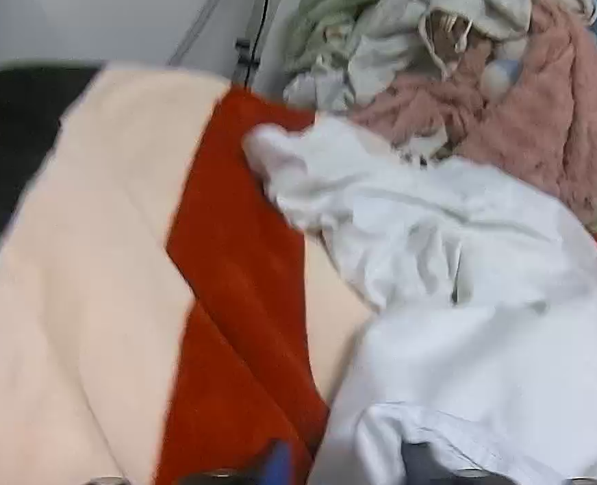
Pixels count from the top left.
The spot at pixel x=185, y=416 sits 17.9 cm from the camera.
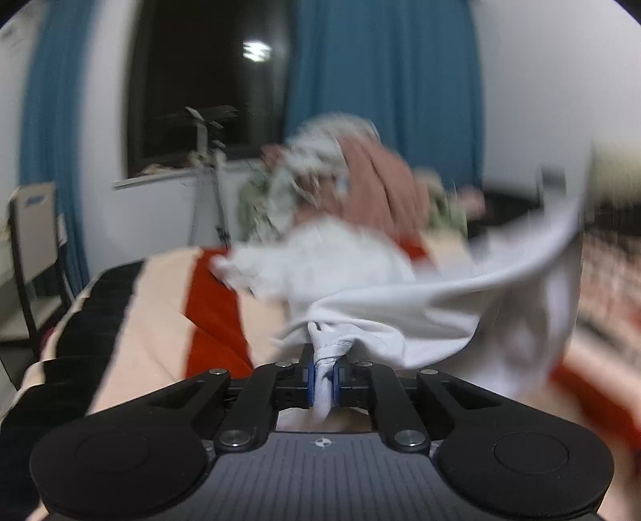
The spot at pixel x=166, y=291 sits 41.2 cm from the camera.
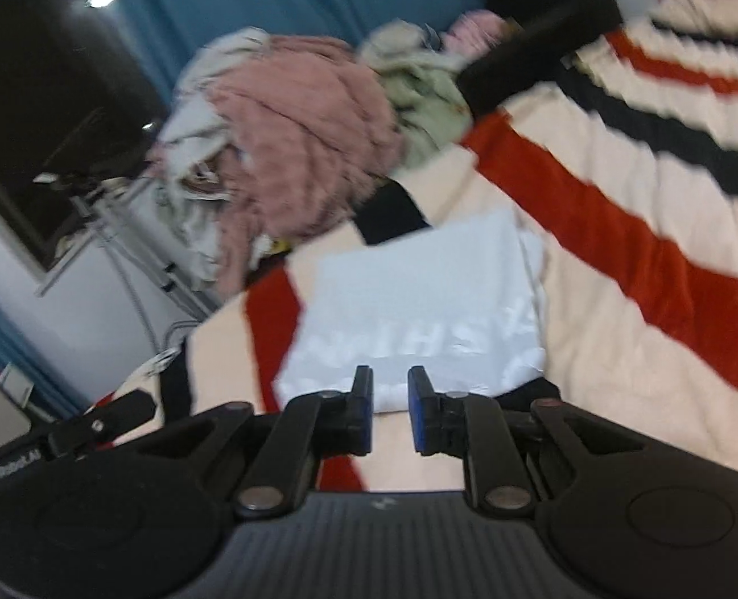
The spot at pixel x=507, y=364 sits 33.3 cm from the camera.
